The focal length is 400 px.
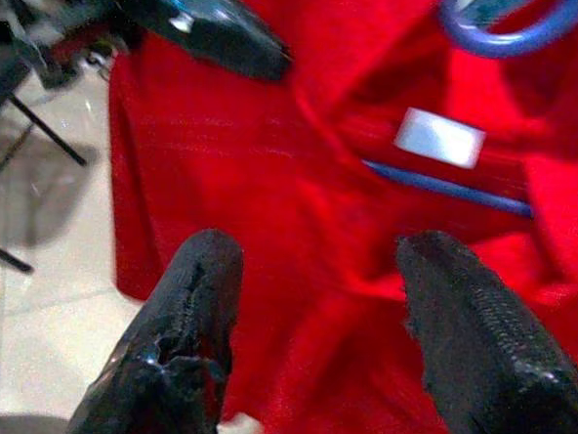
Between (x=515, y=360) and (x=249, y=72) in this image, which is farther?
(x=249, y=72)

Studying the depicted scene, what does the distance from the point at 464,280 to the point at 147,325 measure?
2.23 inches

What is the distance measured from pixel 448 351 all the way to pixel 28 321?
1.044 m

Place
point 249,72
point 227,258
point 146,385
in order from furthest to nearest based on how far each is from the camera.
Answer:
point 249,72 → point 227,258 → point 146,385

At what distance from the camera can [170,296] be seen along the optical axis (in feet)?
0.227

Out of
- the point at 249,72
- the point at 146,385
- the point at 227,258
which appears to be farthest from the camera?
the point at 249,72

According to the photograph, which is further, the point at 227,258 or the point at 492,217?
the point at 492,217

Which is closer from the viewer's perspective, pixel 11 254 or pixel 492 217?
pixel 492 217

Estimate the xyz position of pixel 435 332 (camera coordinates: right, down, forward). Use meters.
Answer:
(0.030, 0.024, 0.082)

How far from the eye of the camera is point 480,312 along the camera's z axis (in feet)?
0.216

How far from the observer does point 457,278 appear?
0.244 ft

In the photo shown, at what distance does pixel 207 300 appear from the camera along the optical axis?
0.231ft

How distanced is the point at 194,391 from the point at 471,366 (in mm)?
47

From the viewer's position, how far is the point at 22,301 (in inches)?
35.70

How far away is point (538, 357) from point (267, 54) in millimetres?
137

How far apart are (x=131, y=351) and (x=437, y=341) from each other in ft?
0.191

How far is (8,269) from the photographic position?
0.932 metres

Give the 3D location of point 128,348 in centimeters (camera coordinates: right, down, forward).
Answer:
(-2.5, 2.0, 6.2)

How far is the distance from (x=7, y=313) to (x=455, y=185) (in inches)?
40.95

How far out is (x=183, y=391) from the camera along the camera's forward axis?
0.062 m

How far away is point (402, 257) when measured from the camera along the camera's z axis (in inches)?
3.98

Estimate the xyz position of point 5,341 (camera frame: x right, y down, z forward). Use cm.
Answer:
(-62.5, 27.4, 87.7)

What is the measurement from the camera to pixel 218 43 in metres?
0.159
